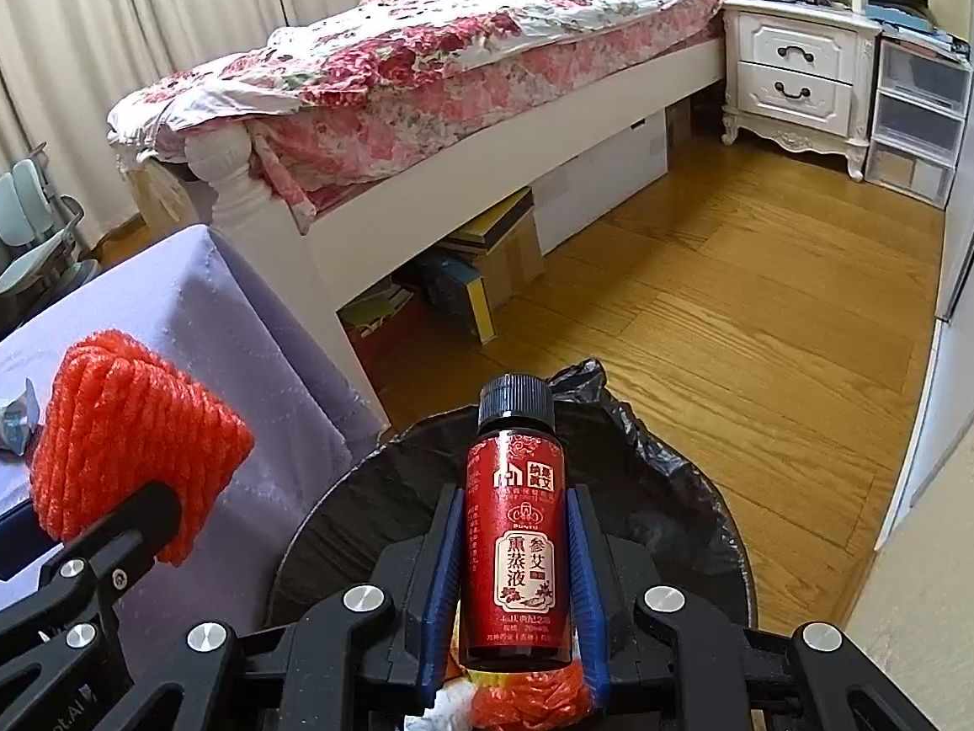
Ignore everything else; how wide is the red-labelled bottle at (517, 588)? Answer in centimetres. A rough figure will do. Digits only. 2
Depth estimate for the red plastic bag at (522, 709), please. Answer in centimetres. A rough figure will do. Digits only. 24
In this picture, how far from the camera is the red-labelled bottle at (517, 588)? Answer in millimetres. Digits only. 96
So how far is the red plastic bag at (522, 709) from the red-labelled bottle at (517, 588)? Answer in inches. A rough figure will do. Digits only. 8
